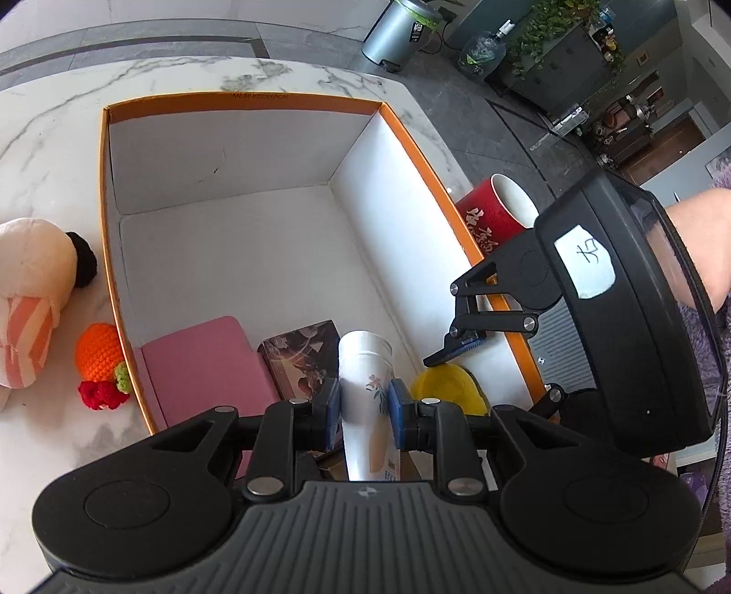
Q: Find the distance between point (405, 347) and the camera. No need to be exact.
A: Roughly 11 inches from the viewpoint.
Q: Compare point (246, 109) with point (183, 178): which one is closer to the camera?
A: Point (246, 109) is closer.
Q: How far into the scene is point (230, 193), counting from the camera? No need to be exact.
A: It's roughly 10 inches from the lens.
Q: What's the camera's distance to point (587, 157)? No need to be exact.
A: Estimated at 117 inches.
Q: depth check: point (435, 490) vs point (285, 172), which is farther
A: Point (285, 172) is more distant.
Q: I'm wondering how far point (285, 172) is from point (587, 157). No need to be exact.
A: That's roughly 158 inches.
